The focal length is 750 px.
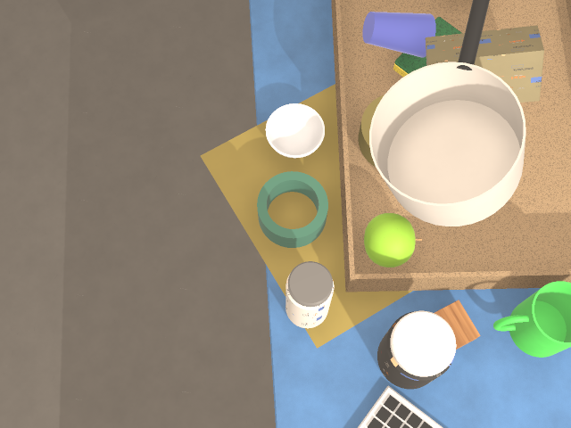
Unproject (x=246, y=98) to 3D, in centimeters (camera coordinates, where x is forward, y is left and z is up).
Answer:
(192.6, 9.9, 29.6)

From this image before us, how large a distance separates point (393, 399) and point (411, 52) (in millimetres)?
521

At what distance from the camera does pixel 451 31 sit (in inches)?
47.66

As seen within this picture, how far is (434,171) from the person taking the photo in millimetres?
1081

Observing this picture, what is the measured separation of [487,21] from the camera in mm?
1246

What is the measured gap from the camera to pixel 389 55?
122.4 cm

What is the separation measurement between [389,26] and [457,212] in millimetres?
322

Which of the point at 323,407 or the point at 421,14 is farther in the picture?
the point at 421,14

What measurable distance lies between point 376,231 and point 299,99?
0.278m

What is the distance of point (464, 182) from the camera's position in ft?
3.492

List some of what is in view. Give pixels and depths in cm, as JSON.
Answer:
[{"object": "bowl", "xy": [294, 130], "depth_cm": 117.8}, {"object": "pot", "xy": [451, 137], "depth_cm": 108.8}]

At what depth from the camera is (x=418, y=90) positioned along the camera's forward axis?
1059mm

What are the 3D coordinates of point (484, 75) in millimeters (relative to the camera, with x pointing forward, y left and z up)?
(995, -263, 184)

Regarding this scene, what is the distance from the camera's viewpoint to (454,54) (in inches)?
42.18

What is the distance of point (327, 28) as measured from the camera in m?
1.244

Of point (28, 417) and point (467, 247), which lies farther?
point (28, 417)

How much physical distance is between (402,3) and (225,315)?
83.1 cm
